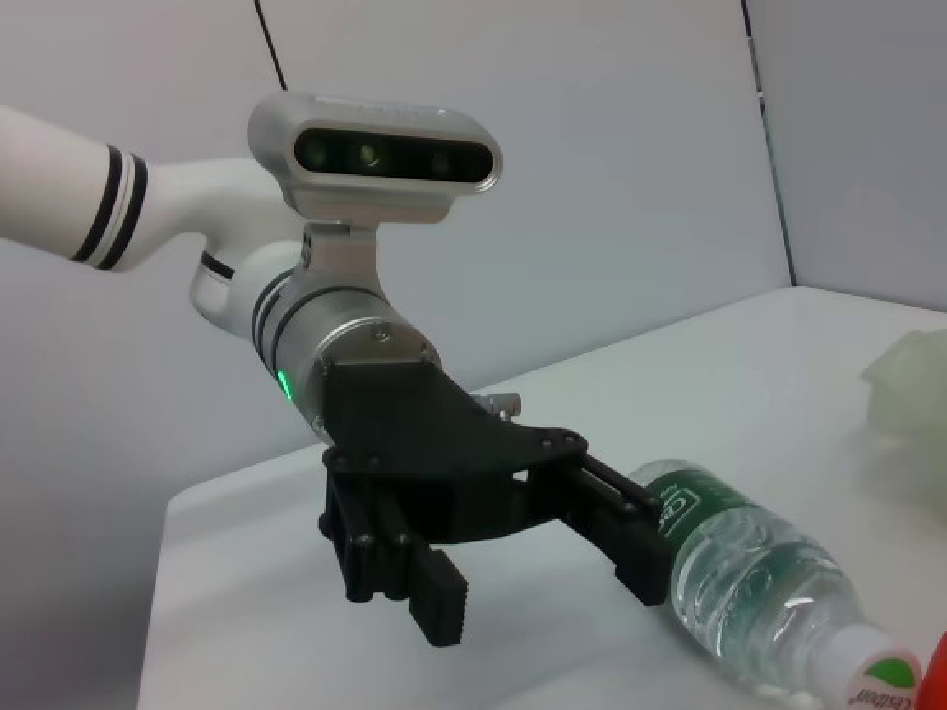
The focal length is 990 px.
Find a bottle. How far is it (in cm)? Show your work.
Location: (758, 592)
Edge pixels: (712, 654), (819, 547)
Apparent size = √((819 - 712)² + (654 - 547)²) = 151 px
Actual size ≈ 6.0 cm
Distance = focal length × actual size / apparent size = 990 × 6.0 / 151 = 39.3 cm
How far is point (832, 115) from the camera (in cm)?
83.6
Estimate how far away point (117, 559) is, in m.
0.87
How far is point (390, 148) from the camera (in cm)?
36.9
